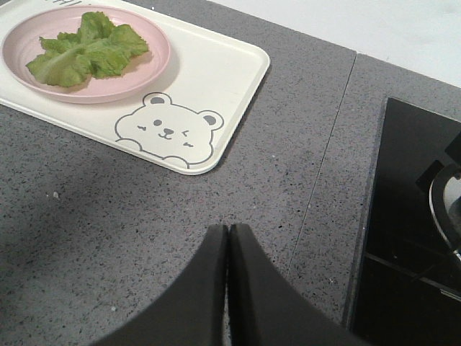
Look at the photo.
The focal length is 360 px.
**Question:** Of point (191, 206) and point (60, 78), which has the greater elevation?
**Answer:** Point (60, 78).

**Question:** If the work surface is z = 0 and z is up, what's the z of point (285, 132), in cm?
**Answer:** ~0 cm.

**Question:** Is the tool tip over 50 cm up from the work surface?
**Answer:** No.

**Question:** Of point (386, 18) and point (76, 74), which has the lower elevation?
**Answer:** Point (76, 74).

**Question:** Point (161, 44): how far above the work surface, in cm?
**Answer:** ~2 cm.

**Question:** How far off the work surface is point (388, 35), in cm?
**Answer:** ~4 cm.

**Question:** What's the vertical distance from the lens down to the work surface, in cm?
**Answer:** ~30 cm.

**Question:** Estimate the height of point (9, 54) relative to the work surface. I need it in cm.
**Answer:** ~2 cm.

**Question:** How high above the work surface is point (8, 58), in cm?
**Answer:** ~2 cm.

